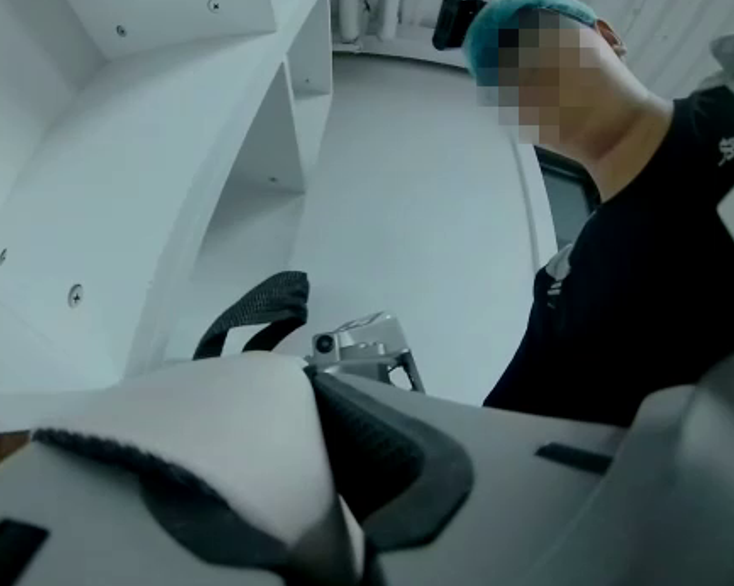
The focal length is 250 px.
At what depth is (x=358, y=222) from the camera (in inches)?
31.19

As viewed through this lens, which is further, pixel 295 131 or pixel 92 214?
pixel 295 131

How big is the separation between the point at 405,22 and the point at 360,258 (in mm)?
1369

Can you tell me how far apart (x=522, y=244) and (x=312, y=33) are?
2.929ft

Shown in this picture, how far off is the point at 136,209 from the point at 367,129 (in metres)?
0.992

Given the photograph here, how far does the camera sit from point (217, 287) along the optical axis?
0.368 meters

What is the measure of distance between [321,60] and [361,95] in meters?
0.646

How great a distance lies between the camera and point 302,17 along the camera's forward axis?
19.9 cm

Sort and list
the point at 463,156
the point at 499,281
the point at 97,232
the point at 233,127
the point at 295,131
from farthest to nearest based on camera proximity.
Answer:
the point at 463,156 > the point at 499,281 > the point at 295,131 > the point at 233,127 > the point at 97,232

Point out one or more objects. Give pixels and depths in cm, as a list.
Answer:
- shiny metal clip [361,348]: 22.4 cm

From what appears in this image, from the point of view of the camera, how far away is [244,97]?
142mm

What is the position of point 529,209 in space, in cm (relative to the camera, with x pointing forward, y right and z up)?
(89.9, 62.6, 28.9)

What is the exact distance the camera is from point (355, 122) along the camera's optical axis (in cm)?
89.3

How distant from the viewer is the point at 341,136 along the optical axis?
86.9cm

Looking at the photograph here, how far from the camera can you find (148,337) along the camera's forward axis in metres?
0.105

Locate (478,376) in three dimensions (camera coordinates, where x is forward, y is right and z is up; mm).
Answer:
(746, 327, -244)

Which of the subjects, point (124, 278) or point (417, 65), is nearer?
point (124, 278)

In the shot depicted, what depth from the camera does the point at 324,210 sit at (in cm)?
78.7
